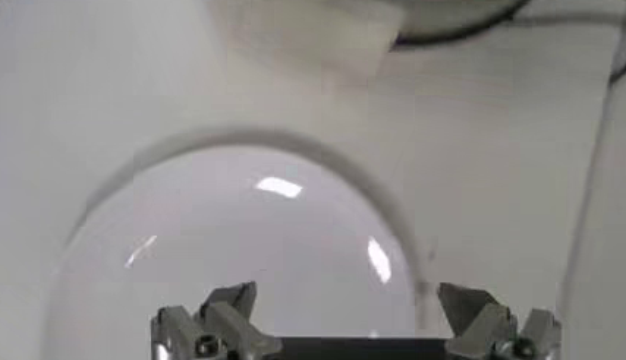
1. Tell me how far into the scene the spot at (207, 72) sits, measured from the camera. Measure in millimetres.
446 millimetres.
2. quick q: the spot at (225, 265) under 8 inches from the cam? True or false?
False.
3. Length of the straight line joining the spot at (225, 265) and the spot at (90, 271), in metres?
0.110 metres.
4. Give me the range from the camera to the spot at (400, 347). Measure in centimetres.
16.1 centimetres.
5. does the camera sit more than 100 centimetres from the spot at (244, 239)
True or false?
False.
